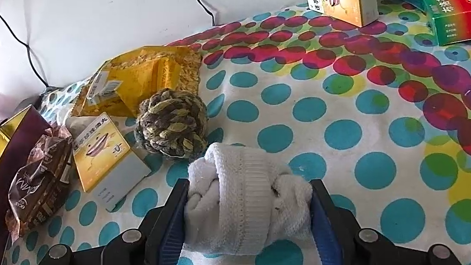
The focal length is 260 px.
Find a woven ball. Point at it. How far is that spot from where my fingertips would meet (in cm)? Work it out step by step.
Where the fingertips would meet: at (250, 190), depth ≈ 12.9 cm
Woven ball: at (171, 127), depth ≈ 16.2 cm
Forward = object depth − fingertip depth = 16.2 − 12.9 = 3.3 cm
Right of the fingertips ≈ -5.1 cm
Down from the fingertips ≈ -3.0 cm
Straight-line distance = √(forward² + right² + down²) = √(3.3² + (-5.1)² + (-3.0)²) = 6.8 cm
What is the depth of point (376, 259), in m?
0.061
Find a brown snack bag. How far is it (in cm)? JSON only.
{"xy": [39, 187], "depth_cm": 18.1}
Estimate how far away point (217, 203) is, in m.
0.104
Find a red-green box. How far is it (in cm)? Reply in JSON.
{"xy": [460, 8], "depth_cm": 15.3}
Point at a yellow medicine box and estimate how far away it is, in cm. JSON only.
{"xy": [107, 159], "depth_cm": 17.6}
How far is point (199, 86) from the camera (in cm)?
25.5
